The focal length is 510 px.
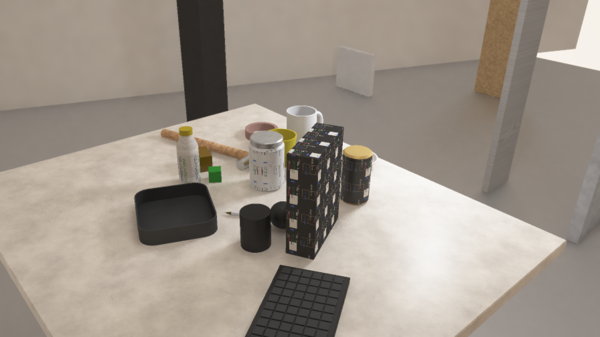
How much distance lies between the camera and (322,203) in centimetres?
95.7

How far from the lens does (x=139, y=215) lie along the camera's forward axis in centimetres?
109.3

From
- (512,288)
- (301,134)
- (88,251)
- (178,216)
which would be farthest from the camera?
(301,134)

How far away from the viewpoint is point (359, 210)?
1.13 m

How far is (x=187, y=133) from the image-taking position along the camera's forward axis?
1159 mm

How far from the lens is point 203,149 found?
4.276 feet

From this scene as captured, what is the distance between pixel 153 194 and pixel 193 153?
12.8 cm

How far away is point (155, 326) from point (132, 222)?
319mm

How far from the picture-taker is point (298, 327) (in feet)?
2.60

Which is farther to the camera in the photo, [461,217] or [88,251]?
[461,217]

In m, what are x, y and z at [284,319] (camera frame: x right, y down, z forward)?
(-0.025, 0.238, 0.808)

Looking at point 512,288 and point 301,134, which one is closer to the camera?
point 512,288

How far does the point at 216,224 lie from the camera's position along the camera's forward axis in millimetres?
1048

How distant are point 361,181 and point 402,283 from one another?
27.7 cm

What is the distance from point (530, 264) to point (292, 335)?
0.49m

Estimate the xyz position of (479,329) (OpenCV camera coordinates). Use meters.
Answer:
(0.623, 0.561, 1.787)

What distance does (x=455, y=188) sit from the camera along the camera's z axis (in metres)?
2.69

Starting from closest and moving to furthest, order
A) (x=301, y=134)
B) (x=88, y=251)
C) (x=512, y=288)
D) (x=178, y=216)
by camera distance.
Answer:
1. (x=512, y=288)
2. (x=88, y=251)
3. (x=178, y=216)
4. (x=301, y=134)

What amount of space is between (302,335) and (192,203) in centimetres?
46.8

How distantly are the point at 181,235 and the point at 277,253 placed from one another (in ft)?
0.64

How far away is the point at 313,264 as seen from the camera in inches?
37.80

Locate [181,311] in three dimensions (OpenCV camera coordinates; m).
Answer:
(-0.195, 0.235, 0.843)

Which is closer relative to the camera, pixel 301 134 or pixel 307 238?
pixel 307 238
